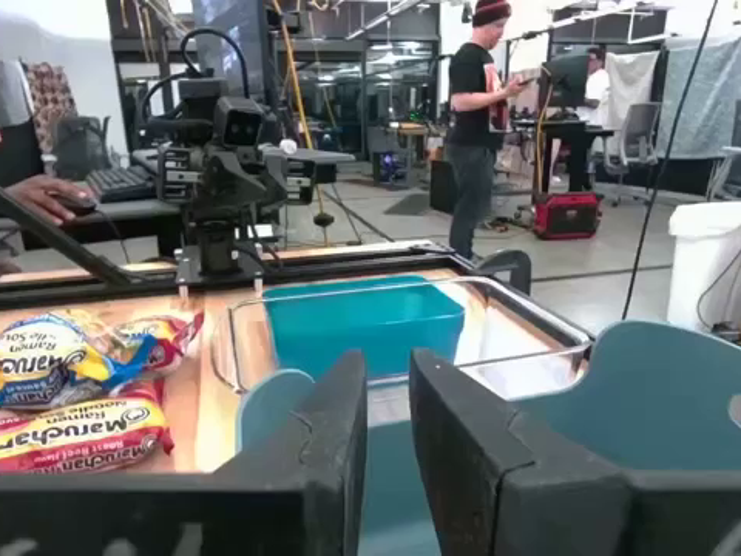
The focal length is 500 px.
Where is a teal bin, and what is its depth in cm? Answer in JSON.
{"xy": [337, 317], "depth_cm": 48.5}
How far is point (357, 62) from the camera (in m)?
5.020
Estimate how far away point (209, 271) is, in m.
0.741
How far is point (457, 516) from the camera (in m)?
0.075
